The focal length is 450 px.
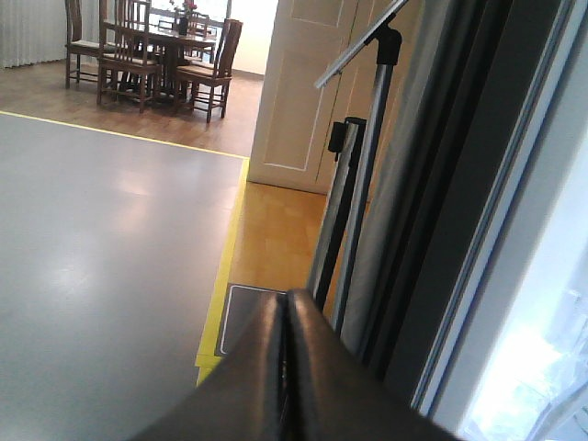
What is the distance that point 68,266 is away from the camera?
1783 millimetres

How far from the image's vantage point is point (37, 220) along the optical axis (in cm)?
205.9

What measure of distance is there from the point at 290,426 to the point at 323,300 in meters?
1.069

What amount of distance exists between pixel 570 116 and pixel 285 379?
1.033ft

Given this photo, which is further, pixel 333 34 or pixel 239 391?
pixel 333 34

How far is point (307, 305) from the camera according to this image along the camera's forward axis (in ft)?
0.345

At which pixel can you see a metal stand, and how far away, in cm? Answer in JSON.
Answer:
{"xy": [364, 184], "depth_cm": 74.4}

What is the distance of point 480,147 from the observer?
0.354 meters

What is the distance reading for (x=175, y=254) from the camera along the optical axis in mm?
2030

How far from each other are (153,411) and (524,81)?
120.0 centimetres

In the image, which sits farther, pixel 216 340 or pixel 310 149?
pixel 310 149

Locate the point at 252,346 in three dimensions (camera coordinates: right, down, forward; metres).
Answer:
(-0.006, 0.028, 0.087)

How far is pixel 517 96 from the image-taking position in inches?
13.06

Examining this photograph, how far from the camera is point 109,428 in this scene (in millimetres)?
1145

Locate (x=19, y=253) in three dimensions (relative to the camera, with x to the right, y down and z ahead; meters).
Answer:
(-1.028, 0.204, 1.802)

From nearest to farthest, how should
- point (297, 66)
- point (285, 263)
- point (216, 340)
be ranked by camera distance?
point (216, 340)
point (285, 263)
point (297, 66)

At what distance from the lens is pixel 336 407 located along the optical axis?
67 millimetres

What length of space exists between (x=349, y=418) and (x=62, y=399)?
137.5cm
